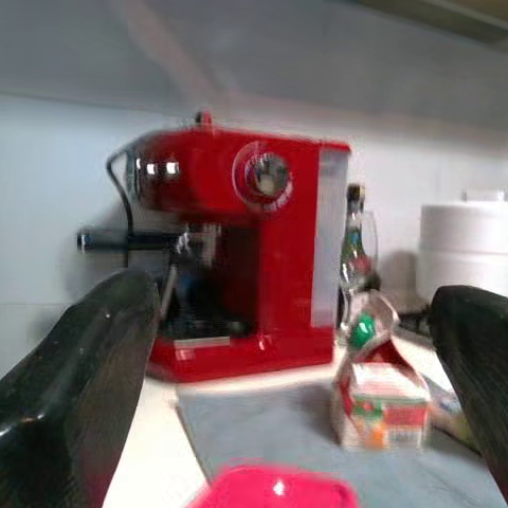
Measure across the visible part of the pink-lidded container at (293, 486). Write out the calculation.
True size ≈ 6.5 cm
Edge pixels: (211, 486), (349, 486)
Size in pixels = 349 - 211 = 138 px
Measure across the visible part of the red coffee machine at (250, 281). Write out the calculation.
True size ≈ 27.2 cm
Edge pixels: (234, 130), (260, 372)
Size in pixels = √((260 - 234)² + (372 - 130)²) = 243 px
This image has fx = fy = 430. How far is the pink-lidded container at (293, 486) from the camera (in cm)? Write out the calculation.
Distance = focal length × true size / size in pixels = 430 × 6.5 / 138 = 20.3 cm
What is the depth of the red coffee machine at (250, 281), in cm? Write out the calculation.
Distance = focal length × true size / size in pixels = 430 × 27.2 / 243 = 48.1 cm
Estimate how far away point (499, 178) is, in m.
0.97
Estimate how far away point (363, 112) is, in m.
0.81
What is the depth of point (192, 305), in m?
0.60
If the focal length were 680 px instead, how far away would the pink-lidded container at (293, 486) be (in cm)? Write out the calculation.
Distance = focal length × true size / size in pixels = 680 × 6.5 / 138 = 32.0 cm
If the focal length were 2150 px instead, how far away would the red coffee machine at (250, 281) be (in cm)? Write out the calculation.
Distance = focal length × true size / size in pixels = 2150 × 27.2 / 243 = 240.7 cm
